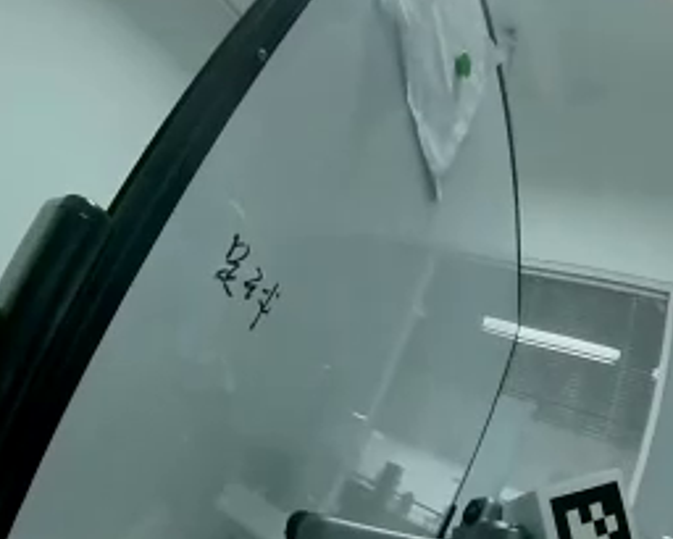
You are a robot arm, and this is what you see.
1. How far is pixel (398, 140) from me, looking through this camera? I need it in m.
0.33 m.
2. How far is pixel (584, 348) from me, looking through this camera? I need it in m.
1.77 m.
3. How far is pixel (537, 209) from me, looking through this camera? I need it in m.
2.24 m.
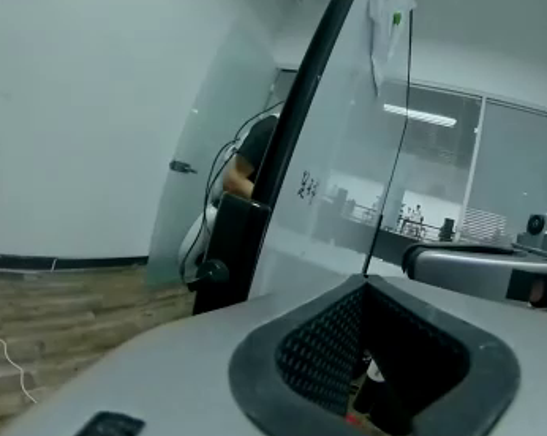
4. How far is pixel (418, 315) from me, looking through this camera? I need it in m.
0.07 m.
5. How far is pixel (471, 258) from me, looking through this camera? I need it in m.
0.11 m.
6. How far is pixel (486, 221) from me, looking through this camera? I need it in m.
1.40 m.
